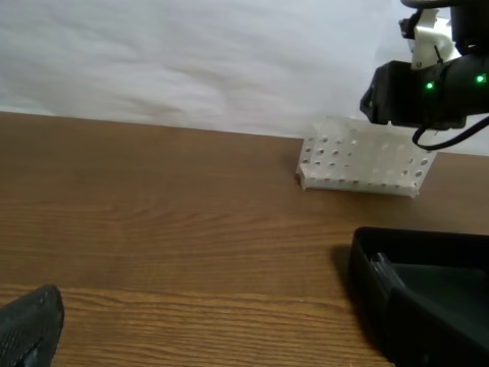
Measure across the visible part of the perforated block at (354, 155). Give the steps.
True size ≈ 18.7 cm
Endpoints: (301, 151), (432, 162)
Size in pixels = √((432 - 301)² + (162 - 151)²) = 131 px
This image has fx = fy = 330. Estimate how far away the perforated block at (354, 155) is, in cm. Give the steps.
Distance = focal length × true size / size in pixels = 330 × 18.7 / 131 = 47.1 cm
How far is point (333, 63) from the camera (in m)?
0.57
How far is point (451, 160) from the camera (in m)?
0.64
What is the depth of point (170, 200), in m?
0.42
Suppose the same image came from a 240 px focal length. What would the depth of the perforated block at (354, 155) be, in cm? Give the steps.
Distance = focal length × true size / size in pixels = 240 × 18.7 / 131 = 34.3 cm
